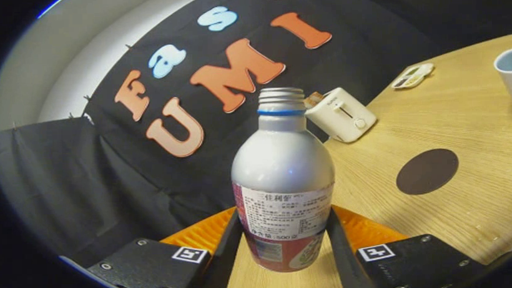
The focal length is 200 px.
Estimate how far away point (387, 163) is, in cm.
34.7
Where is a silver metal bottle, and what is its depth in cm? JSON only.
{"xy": [283, 167], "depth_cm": 10.0}
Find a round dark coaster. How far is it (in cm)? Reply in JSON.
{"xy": [427, 171], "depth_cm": 23.4}
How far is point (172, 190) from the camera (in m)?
1.076
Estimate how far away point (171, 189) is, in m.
1.073
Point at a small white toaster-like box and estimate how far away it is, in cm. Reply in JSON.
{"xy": [342, 115], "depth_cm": 55.4}
